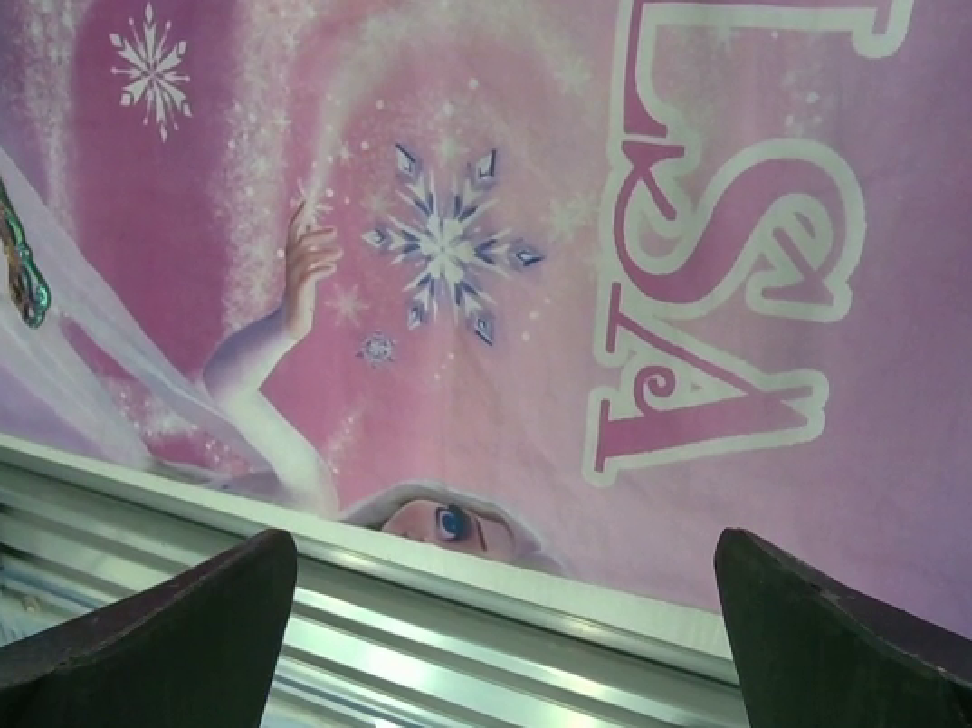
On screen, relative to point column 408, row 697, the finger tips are higher.
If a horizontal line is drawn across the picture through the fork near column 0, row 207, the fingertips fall below it.
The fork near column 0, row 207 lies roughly 31.0 centimeters from the fingertips.
